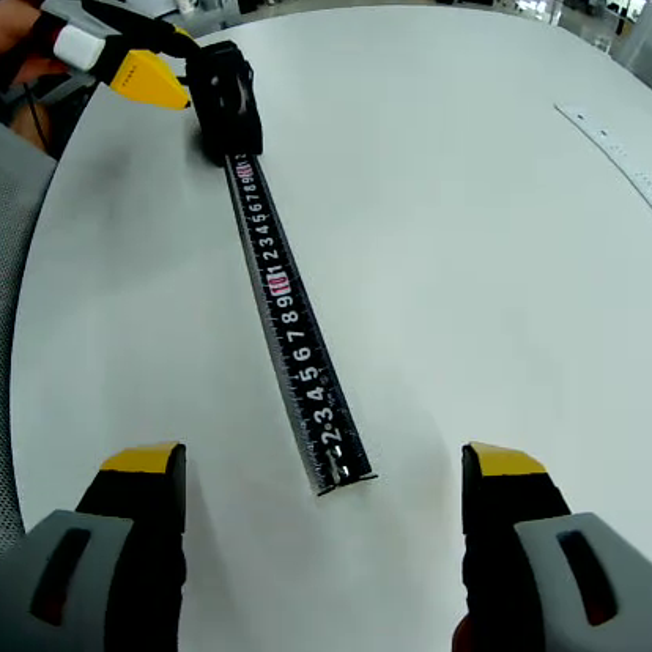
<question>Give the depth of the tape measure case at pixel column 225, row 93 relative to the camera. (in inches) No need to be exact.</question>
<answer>About 8 in.</answer>
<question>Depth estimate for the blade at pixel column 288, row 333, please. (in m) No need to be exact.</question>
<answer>About 0.16 m.</answer>
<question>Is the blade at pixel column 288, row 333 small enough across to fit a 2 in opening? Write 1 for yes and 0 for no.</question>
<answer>1</answer>
